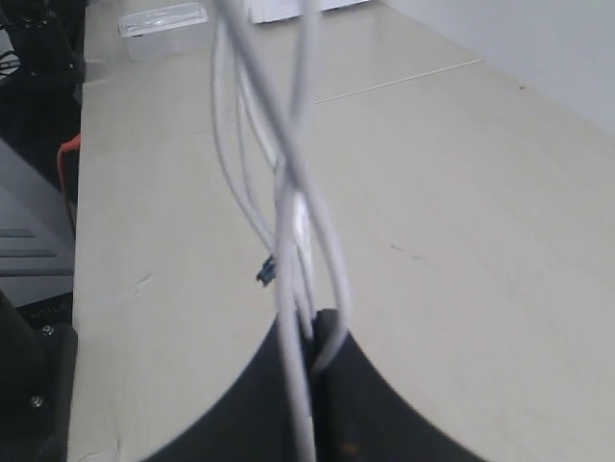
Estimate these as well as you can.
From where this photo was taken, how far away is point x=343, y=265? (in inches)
Approximately 19.7 inches.
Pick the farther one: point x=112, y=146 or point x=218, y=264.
I think point x=112, y=146.
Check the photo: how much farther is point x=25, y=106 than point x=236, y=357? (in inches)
Close to 22.9 inches.
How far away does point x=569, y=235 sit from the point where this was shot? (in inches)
It's 20.1 inches away.
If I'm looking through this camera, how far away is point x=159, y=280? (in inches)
About 20.6 inches.
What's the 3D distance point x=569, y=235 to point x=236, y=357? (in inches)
Around 14.5 inches.
